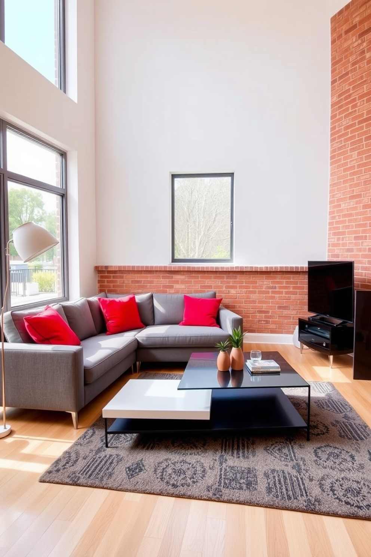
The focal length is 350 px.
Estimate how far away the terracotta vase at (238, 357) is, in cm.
276.4
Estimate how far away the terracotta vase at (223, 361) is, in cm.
273.0
